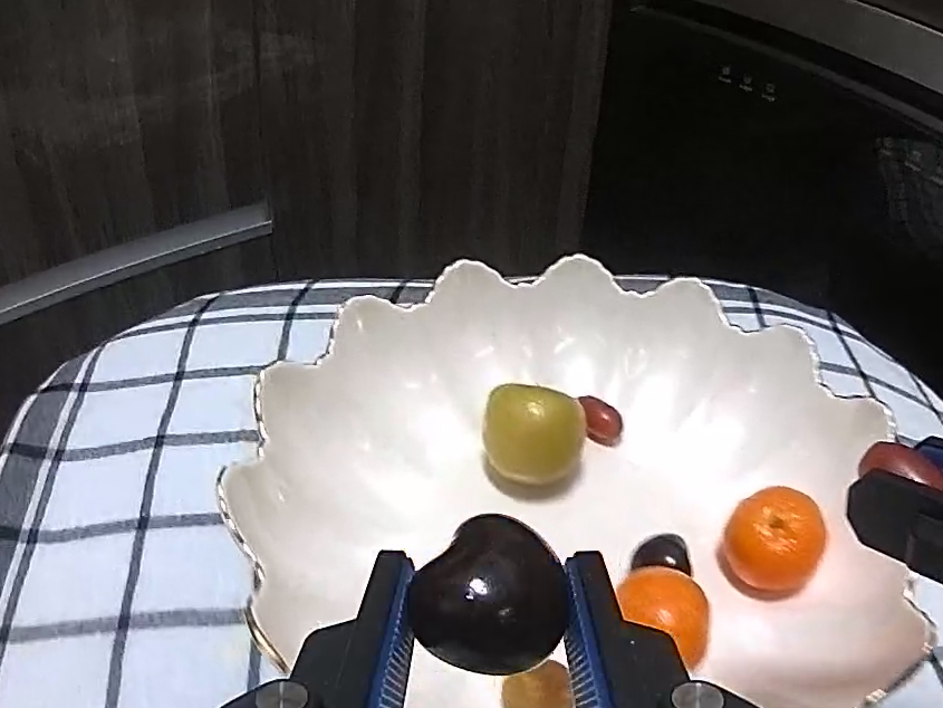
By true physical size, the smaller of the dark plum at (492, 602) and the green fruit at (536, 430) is the dark plum.
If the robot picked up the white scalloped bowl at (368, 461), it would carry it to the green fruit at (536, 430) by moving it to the right in the frame.
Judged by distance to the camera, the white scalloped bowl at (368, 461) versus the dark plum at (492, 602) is farther.
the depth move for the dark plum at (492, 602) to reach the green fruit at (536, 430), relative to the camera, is farther
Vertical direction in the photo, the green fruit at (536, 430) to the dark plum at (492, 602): down.
